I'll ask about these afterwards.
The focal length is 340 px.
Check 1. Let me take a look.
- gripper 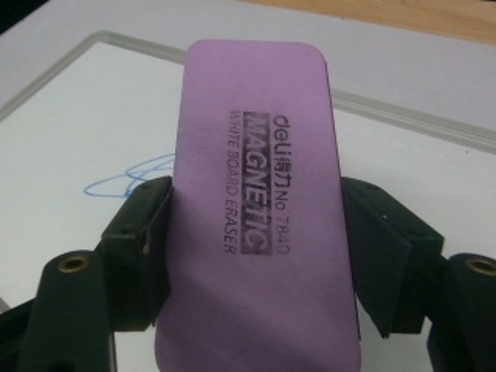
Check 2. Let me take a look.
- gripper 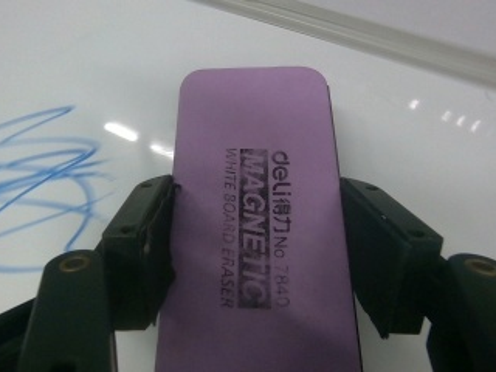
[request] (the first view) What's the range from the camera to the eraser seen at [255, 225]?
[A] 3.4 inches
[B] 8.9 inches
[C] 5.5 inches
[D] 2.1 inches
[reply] A
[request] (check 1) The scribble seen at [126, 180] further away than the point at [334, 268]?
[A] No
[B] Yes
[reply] B
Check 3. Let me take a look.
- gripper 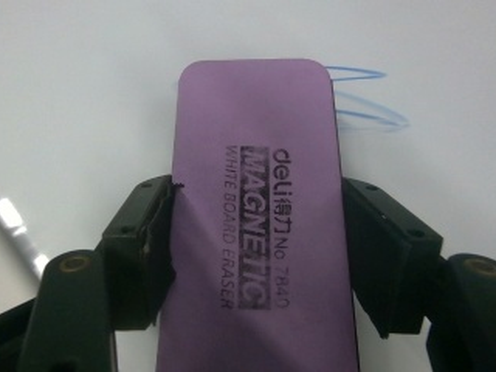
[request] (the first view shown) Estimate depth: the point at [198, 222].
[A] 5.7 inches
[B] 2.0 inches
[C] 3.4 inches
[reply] C
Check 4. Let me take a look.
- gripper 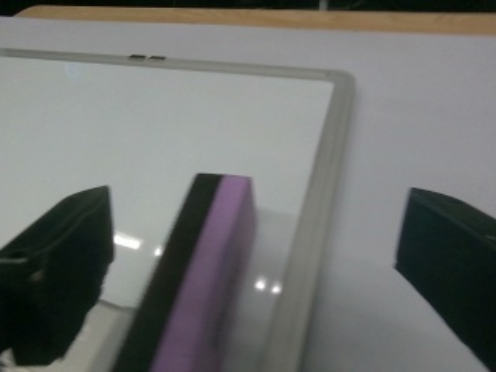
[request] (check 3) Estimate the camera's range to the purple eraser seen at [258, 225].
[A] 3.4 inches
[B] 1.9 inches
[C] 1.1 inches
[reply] A
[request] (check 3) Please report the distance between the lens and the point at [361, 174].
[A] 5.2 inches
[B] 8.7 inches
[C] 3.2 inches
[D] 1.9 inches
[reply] A
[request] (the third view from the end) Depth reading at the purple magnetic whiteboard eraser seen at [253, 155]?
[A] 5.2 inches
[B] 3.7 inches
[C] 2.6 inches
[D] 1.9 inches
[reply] B
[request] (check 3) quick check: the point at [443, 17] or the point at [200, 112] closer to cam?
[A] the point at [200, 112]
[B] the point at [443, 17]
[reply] A
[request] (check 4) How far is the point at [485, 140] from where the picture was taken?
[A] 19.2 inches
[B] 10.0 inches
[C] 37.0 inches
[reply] B
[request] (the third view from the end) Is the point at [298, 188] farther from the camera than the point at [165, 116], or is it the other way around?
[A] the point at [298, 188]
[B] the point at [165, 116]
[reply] B
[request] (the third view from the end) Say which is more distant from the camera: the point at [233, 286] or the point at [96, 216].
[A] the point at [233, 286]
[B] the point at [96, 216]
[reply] B
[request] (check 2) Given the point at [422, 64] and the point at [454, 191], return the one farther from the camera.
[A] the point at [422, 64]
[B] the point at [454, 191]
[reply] A
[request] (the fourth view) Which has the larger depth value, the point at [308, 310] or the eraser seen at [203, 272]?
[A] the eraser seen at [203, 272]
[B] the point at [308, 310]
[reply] B
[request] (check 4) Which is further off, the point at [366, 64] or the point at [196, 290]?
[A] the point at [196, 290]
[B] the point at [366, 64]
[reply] B
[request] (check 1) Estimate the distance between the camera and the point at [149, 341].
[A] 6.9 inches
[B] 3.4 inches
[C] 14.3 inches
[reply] A
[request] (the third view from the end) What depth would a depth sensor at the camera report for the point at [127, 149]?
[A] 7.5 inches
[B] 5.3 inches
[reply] B
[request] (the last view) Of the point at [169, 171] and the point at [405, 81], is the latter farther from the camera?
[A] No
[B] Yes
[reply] B
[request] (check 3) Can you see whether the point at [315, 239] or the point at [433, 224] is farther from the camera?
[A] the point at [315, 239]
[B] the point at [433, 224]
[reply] B
